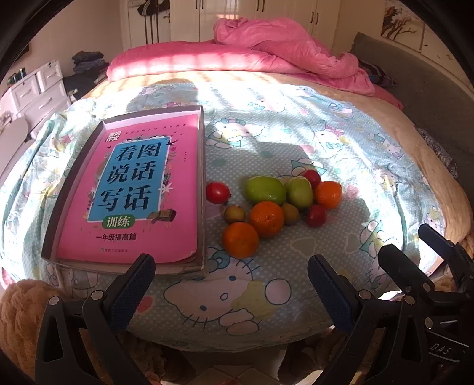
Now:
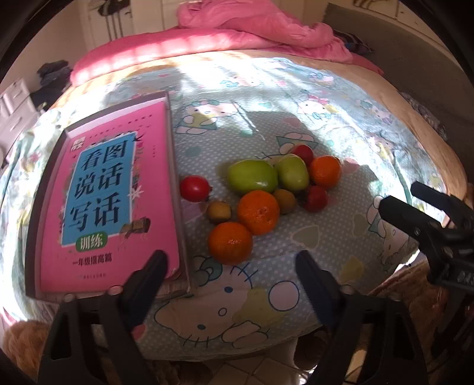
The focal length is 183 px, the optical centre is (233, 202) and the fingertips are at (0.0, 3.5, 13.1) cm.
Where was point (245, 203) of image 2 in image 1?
[257, 209]
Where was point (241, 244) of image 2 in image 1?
[248, 242]
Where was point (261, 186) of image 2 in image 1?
[272, 198]
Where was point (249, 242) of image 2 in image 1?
[256, 242]
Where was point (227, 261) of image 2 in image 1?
[235, 254]
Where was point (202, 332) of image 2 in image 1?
[203, 313]
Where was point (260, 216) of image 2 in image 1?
[267, 221]
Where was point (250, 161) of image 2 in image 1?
[265, 177]
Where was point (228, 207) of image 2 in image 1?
[242, 212]
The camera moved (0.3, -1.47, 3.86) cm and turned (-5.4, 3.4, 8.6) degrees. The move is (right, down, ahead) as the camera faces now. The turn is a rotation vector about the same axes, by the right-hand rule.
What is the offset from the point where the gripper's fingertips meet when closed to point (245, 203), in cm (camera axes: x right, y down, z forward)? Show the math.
Same point in image 1: (257, 209)
Lens distortion: small
Without the rotation = (257, 209) rotated by (5.4, -3.4, -8.6) degrees = (246, 189)
Shift in y = 189 − 203 = -14 px
Pixels from centre = 189 − 202 = -13 px
Depth = (focal length × move down − pixels from centre × move ahead) / shift = (183 × (-1.47) − (-13) × 3.86) / (-14) = (-269.01 − (-50.18)) / (-14) = -218.83 / (-14) = 15.6 cm
Right of the camera = (x − centre x) × depth / focal length = (245 − 233) × 15.6 / 183 = 1.0 cm
Down from the camera = (y − centre y) × depth / focal length = (203 − 202) × 15.6 / 183 = 0.1 cm
Offset = (right, down, depth) − fingertips = (1.0, 0.1, 15.6) − (0.0, 3.5, 13.1) = (1.0, -3.4, 2.5) cm
Between the fingers? no
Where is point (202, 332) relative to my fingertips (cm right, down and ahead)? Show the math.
Same point in image 1: (203, 313)
Lens distortion: too large to triangulate
Depth ≈ 13.7 cm
Right of the camera ≈ -2.8 cm
Down from the camera ≈ 12.0 cm
Offset = (right, down, depth) − fingertips = (-2.8, 12.0, 13.7) − (0.0, 3.5, 13.1) = (-2.8, 8.5, 0.6) cm
Between the fingers? no
